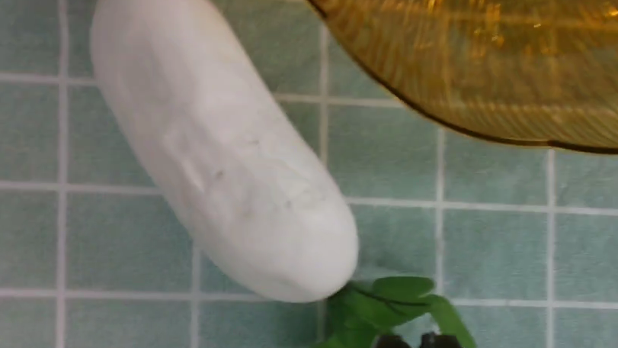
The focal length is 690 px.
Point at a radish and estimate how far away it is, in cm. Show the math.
Position in the image: (229, 162)
Opposite edges: (154, 180), (274, 99)
Size in pixels = √((274 - 154)² + (180 - 99)²) = 145 px
Real size ≈ 4.6 cm
Depth = focal length × real size / size in pixels = 690 × 4.6 / 145 = 21.9 cm
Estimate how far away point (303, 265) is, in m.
0.220
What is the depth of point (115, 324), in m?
0.256
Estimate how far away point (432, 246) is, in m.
0.277
